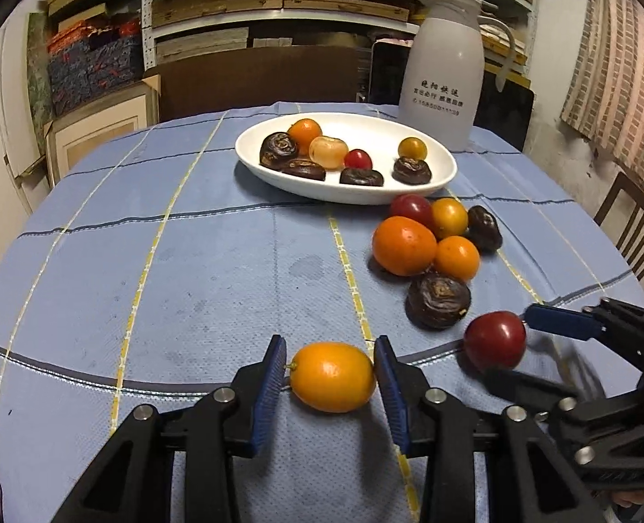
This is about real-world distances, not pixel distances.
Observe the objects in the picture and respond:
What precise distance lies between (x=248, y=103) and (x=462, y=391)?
46.36 inches

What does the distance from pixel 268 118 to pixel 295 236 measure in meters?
0.364

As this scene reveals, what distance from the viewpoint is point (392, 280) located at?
19.3 cm

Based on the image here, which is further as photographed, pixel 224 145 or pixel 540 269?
pixel 224 145

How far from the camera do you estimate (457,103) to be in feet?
1.152

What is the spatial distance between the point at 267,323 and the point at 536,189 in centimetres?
45.7

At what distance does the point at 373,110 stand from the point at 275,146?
0.364 metres

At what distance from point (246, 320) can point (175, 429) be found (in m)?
0.101

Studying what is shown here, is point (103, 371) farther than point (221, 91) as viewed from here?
No

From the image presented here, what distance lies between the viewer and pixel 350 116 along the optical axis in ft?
1.279

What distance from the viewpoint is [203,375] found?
136 mm

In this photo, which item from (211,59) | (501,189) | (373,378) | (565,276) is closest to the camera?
(373,378)

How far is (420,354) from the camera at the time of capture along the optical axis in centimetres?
15.2

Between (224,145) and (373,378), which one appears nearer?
(373,378)

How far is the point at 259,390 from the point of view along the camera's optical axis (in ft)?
0.266

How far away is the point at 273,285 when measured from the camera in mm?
185

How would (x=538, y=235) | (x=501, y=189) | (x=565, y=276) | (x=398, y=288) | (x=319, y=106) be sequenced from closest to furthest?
(x=398, y=288) → (x=565, y=276) → (x=538, y=235) → (x=501, y=189) → (x=319, y=106)

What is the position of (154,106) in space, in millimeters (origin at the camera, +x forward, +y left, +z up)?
(824, 667, 629)

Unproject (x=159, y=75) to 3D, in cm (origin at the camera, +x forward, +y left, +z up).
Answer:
(77.5, 65.2, 75.5)

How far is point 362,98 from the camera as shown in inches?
41.79

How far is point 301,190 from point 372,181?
6.3 centimetres

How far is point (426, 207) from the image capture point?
0.207 meters

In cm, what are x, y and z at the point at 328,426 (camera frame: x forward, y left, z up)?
(12.1, -0.3, -8.3)
